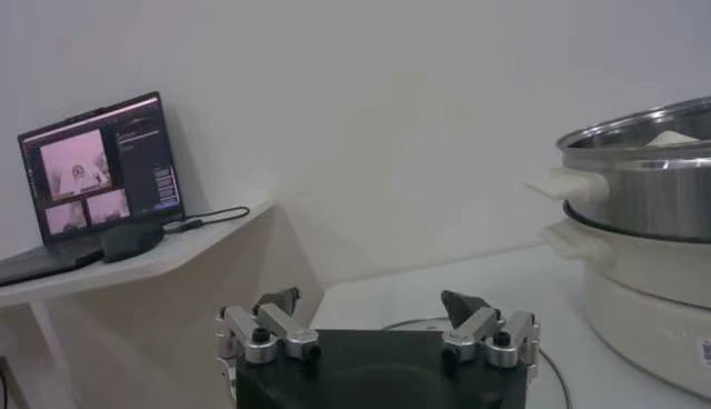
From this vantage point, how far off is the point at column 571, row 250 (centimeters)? 35.1
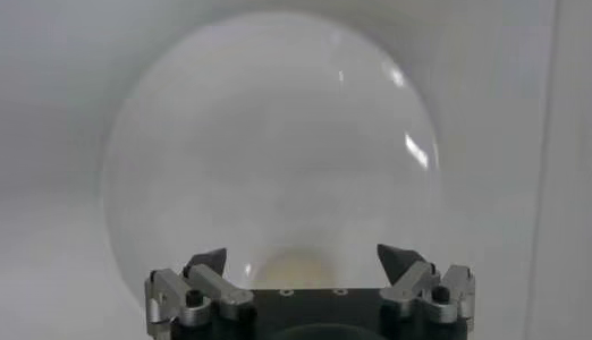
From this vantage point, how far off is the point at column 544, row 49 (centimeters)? 42.9
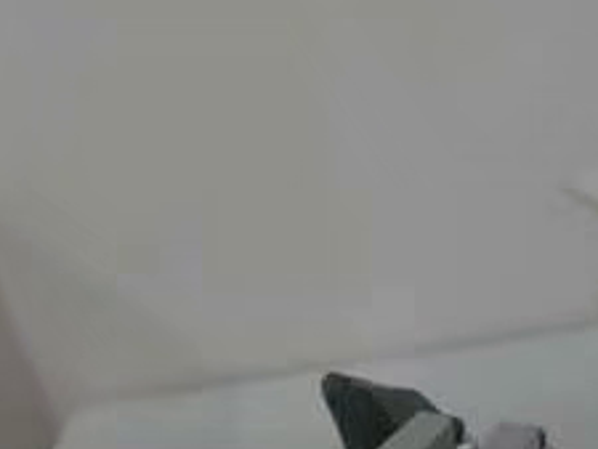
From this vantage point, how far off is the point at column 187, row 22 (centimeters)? 66.6
